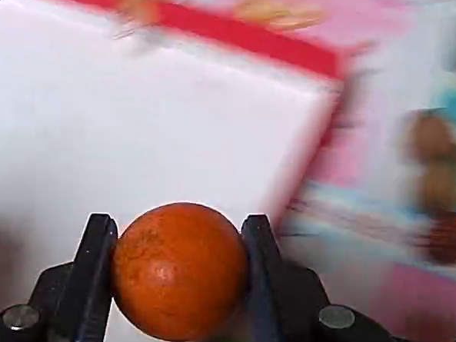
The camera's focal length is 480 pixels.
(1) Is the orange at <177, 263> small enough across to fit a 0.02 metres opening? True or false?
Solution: false
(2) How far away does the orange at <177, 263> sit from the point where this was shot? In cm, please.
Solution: 9.8 centimetres or so.
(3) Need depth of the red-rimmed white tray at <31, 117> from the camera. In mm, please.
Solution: The camera is 245 millimetres from the red-rimmed white tray at <31, 117>.
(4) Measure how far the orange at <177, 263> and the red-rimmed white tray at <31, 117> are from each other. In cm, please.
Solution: Looks like 16.9 centimetres.
